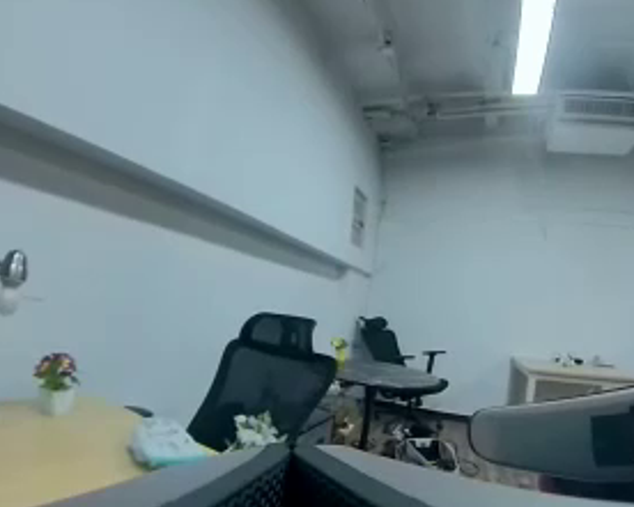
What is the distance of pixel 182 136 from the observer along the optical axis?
1.303 m

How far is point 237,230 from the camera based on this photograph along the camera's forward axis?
1896 mm

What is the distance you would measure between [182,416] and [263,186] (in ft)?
4.161

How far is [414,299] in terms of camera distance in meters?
3.761

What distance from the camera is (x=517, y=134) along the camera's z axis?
146.14 inches

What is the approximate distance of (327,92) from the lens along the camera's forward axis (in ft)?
8.743

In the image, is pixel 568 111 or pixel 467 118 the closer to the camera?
pixel 568 111

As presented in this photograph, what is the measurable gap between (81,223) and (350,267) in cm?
253.7

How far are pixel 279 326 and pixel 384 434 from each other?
6.430 ft

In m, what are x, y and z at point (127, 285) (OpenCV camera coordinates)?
(-0.743, 0.123, 1.240)

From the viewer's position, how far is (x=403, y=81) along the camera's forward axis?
3.092m

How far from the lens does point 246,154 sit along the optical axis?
1714 mm

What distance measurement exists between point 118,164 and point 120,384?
0.855 m

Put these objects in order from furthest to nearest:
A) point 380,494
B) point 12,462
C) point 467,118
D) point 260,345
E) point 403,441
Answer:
1. point 467,118
2. point 403,441
3. point 260,345
4. point 12,462
5. point 380,494

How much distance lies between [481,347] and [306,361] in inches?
112.27

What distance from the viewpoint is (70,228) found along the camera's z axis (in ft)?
3.326

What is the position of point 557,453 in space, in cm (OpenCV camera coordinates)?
(9.3, 7.5, 10.7)

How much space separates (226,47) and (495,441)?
1.838 m

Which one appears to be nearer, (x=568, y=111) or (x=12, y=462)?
(x=12, y=462)

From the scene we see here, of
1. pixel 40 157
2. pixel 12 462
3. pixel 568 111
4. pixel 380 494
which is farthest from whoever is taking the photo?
pixel 568 111

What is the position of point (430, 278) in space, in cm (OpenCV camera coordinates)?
(125.6, 27.3, 374.8)

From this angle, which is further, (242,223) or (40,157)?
(242,223)

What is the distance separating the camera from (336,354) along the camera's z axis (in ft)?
7.532
